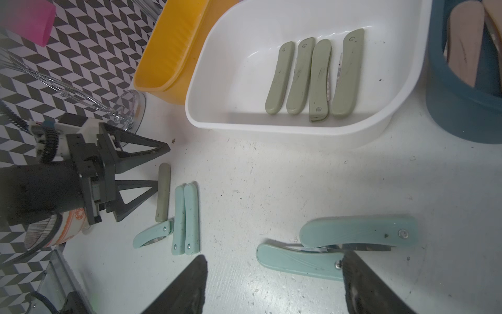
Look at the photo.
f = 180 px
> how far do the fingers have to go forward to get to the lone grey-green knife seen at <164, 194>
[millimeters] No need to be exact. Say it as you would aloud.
one hundred eighty-two millimetres
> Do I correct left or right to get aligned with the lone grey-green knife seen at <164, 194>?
left
